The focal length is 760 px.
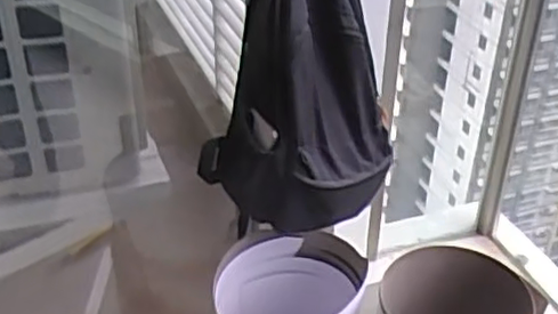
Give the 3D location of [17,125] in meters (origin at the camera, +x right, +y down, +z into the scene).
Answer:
(-0.473, -0.055, 1.462)

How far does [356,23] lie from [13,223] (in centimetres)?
82.3

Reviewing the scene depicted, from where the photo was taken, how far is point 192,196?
1.651 m

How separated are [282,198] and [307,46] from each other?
0.773 feet

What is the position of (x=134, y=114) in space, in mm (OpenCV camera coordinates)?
(-288, -82, 1582)

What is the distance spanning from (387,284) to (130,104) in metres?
0.662

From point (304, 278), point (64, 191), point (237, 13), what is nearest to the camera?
point (304, 278)

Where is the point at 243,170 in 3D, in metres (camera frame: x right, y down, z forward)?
(-0.055, 0.023, 1.220)

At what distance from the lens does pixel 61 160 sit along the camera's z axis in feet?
5.003

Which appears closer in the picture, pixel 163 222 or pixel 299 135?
pixel 299 135

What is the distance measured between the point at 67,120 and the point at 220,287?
44.0 cm

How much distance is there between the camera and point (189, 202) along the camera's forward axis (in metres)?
1.650

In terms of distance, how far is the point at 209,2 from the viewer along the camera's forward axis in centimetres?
214.9

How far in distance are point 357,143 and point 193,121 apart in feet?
2.326

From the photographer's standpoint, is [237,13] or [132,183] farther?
[237,13]

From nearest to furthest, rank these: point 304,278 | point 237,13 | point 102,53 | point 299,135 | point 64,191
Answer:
point 299,135 < point 304,278 < point 64,191 < point 237,13 < point 102,53

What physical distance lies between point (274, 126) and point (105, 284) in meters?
0.734

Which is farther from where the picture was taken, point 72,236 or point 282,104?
point 72,236

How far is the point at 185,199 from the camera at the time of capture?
1.645m

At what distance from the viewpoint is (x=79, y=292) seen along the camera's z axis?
68.94 inches

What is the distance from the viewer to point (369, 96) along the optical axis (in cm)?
121.9

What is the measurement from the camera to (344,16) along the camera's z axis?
1.170 metres

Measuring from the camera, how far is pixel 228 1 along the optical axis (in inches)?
80.38
